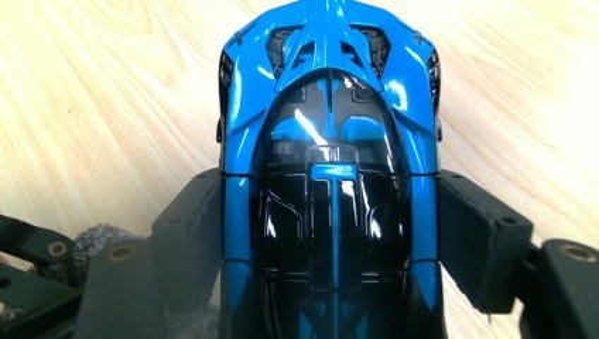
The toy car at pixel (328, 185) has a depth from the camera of 75 millimeters.
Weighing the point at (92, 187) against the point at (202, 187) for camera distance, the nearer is the point at (202, 187).
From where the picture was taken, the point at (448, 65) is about 216 millimeters away.
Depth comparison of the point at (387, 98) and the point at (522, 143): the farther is the point at (522, 143).
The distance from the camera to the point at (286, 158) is 77 millimeters.
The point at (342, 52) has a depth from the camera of 83 millimeters.
